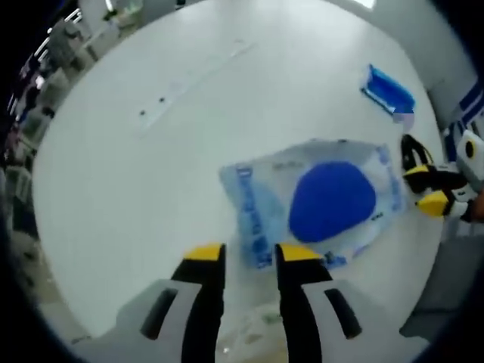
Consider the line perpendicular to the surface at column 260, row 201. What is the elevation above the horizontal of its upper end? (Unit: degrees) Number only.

65

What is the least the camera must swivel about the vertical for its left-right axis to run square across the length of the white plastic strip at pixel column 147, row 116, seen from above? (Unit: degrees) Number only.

45

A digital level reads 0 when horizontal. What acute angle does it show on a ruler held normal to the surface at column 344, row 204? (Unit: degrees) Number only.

88

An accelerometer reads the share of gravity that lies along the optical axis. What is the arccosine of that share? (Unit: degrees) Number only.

14

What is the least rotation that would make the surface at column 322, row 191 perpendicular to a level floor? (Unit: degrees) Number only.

90

